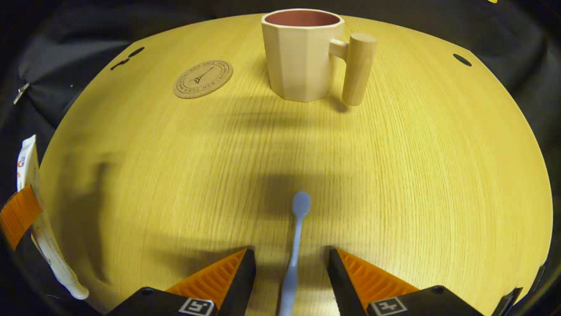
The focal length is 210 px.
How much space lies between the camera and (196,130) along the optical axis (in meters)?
0.208

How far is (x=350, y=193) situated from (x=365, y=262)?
0.067 metres

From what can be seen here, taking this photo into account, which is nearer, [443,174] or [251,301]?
[251,301]

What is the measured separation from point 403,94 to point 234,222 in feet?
0.828

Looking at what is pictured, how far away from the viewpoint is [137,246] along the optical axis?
14.7cm

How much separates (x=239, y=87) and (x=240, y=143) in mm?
96

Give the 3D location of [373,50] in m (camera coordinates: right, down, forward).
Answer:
(0.071, -0.096, 0.125)

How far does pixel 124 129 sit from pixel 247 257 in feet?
0.859

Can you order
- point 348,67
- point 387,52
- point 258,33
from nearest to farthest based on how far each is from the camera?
point 348,67 → point 387,52 → point 258,33

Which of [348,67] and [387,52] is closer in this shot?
[348,67]

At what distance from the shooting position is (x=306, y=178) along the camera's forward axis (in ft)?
0.555

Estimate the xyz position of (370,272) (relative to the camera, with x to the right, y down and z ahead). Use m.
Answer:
(0.055, 0.080, 0.096)

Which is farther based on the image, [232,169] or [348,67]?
[232,169]

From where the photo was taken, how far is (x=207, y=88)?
24.2 centimetres

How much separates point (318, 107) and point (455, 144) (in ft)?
0.567

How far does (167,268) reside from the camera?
0.136m

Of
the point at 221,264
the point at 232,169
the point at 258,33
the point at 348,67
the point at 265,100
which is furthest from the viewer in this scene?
the point at 258,33

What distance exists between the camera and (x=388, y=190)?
0.510ft

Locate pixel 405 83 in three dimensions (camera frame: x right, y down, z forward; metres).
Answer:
(0.170, -0.120, 0.222)

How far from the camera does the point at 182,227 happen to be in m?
0.156

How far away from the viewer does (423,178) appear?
15.6 cm

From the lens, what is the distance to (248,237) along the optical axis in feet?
0.487

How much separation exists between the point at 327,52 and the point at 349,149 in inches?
4.11
